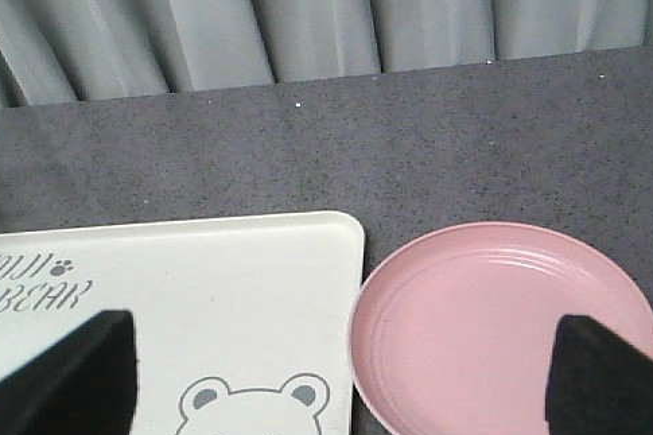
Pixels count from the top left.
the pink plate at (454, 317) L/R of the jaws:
right
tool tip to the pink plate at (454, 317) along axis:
12.1in
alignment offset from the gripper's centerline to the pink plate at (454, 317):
3.1in to the right, then 7.1in down
